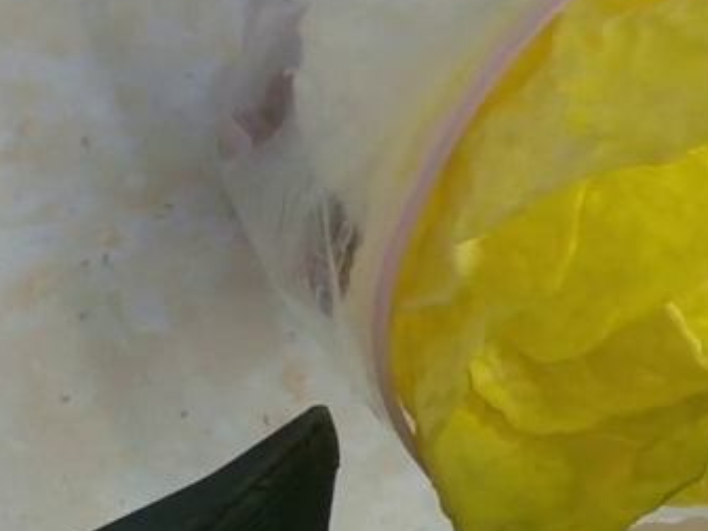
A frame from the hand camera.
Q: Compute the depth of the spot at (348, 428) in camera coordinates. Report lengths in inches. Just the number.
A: 13.4
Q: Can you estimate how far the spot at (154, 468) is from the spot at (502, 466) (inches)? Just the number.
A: 7.9
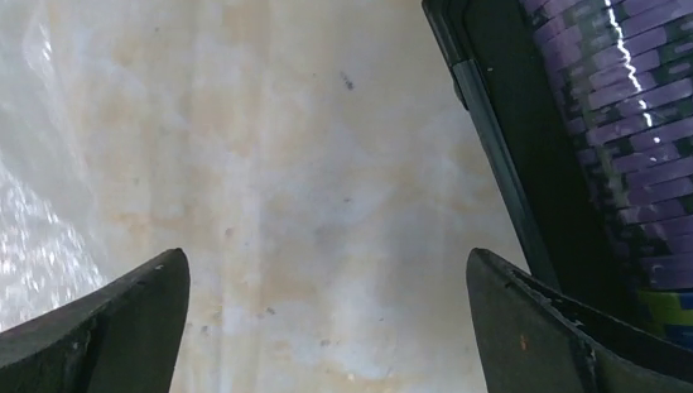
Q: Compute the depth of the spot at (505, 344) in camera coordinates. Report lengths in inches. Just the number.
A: 4.7
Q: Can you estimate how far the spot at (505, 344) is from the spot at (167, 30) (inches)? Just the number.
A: 6.1
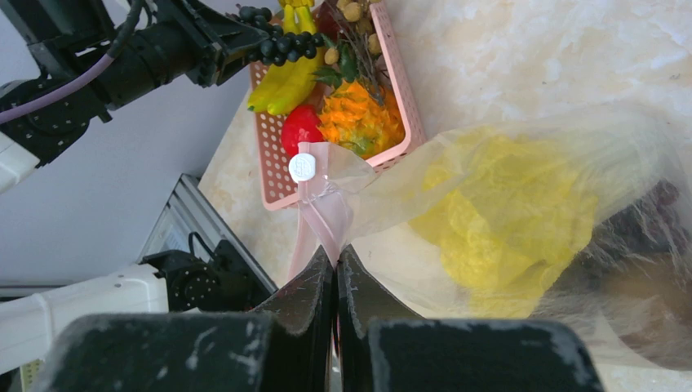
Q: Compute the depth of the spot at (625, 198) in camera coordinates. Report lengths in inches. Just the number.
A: 12.1
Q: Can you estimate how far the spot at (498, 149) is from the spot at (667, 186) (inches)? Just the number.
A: 5.4
